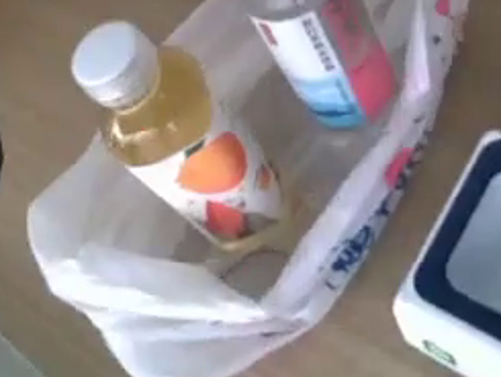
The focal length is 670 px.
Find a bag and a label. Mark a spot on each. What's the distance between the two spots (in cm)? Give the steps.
Bag: at (191, 312), depth ≈ 36.0 cm
Label: at (217, 179), depth ≈ 37.8 cm
Difference in the image plane ≈ 7.3 cm
Depth difference = 37.8 - 36.0 = 1.8 cm
Total distance = √(difference in the image plane² + depth difference²) = √(7.3² + 1.8²) = 7.5 cm
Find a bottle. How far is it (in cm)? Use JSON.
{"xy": [303, 5], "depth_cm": 32.7}
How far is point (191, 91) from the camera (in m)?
0.343
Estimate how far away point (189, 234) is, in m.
0.465
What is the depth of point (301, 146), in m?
0.459
